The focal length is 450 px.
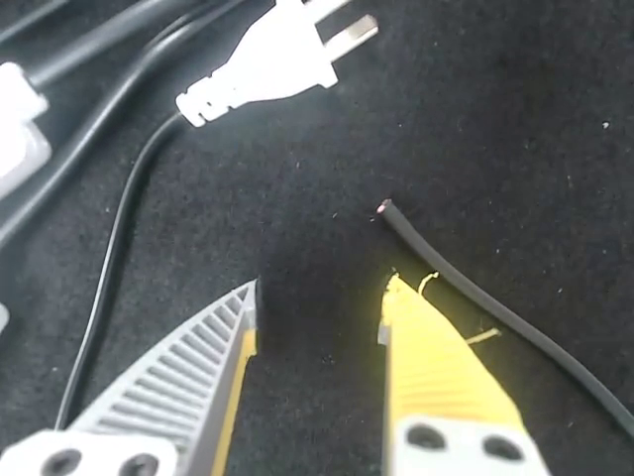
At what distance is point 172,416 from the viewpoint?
0.081 meters

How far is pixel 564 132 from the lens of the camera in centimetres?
13.7

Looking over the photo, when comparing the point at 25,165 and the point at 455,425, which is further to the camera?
the point at 25,165

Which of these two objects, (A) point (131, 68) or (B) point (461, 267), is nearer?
(A) point (131, 68)

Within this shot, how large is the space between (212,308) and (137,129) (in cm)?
5.2

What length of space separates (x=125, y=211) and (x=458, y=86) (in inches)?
3.94

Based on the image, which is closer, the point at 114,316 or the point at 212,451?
the point at 212,451

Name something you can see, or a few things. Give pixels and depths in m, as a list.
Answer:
- loose white plug [266, 56]: 0.108 m

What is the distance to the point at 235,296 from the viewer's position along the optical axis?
11.6 cm

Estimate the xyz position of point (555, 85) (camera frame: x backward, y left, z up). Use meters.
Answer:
(-0.134, -0.074, 0.043)

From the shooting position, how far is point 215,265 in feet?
0.424

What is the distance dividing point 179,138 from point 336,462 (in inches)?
4.35

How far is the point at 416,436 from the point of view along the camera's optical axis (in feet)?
0.249

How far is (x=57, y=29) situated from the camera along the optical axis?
0.111 metres

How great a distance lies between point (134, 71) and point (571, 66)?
0.124 m

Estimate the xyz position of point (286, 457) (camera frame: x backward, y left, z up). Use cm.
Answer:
(-14.2, 0.6, -7.1)

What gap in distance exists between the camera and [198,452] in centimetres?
7.6

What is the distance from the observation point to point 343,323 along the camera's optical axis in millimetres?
137
